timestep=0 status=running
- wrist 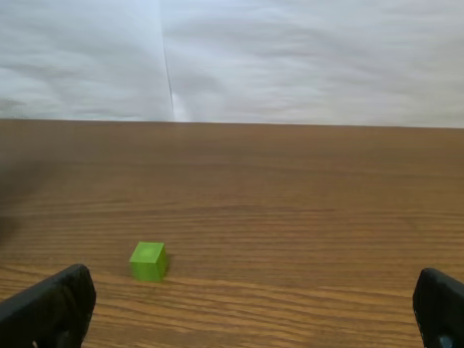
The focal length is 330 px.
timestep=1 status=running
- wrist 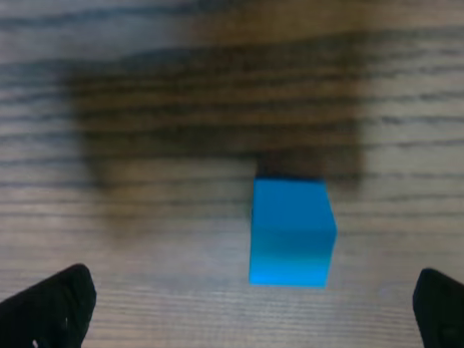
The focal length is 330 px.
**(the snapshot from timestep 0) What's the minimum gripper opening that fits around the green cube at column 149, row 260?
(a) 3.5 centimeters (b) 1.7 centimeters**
(a)

